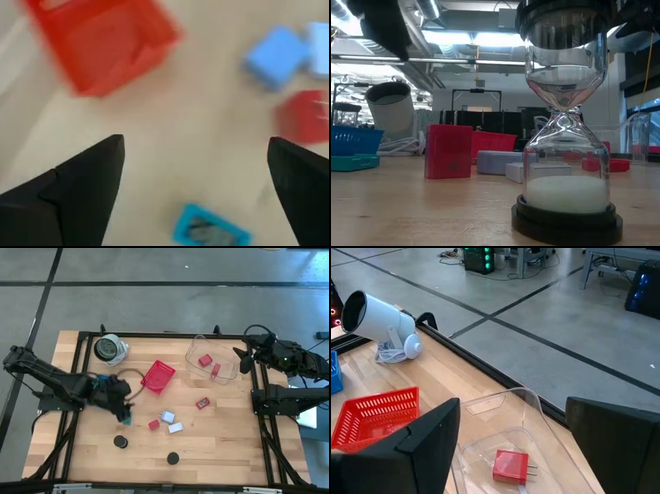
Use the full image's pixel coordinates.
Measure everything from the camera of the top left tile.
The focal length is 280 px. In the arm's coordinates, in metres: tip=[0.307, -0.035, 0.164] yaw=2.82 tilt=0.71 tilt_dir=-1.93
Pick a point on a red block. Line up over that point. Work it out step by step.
Red block: pixel (305, 116)
Spot straight below the gripper: (174, 181)
Gap right in the picture ≈ 0.108 m
Gap up in the picture ≈ 0.047 m
Picture right, in the arm's axes = (cos(yaw), sin(yaw)) = (cos(2.82), sin(2.82)) = (-0.949, 0.316)
Picture up, in the arm's axes = (-sin(yaw), cos(yaw)) = (-0.316, -0.949)
Move = gap right * picture right + gap up * picture up = 0.108 * (-0.949, 0.316) + 0.047 * (-0.316, -0.949) = (-0.117, -0.010) m
New position = tip + move = (0.307, -0.035) + (-0.117, -0.010) = (0.190, -0.045) m
Distance to move = sqrt((-0.117)^2 + (-0.010)^2) = 0.117 m
Already lined up (within 0.02 m)? 0.117 >= 0.02, so no
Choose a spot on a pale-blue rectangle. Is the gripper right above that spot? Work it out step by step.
Pale-blue rectangle: pixel (328, 51)
Spot straight below the gripper: (174, 181)
Gap right in the picture ≈ 0.166 m
Gap up in the picture ≈ 0.132 m
Picture right, in the arm's axes = (cos(yaw), sin(yaw)) = (cos(2.82), sin(2.82)) = (-0.949, 0.316)
Picture up, in the arm's axes = (-sin(yaw), cos(yaw)) = (-0.316, -0.949)
Move = gap right * picture right + gap up * picture up = 0.166 * (-0.949, 0.316) + 0.132 * (-0.316, -0.949) = (-0.199, -0.073) m
New position = tip + move = (0.307, -0.035) + (-0.199, -0.073) = (0.108, -0.108) m
Distance to move = sqrt((-0.199)^2 + (-0.073)^2) = 0.212 m
Lined up (within 0.02 m)? 0.212 >= 0.02, so no
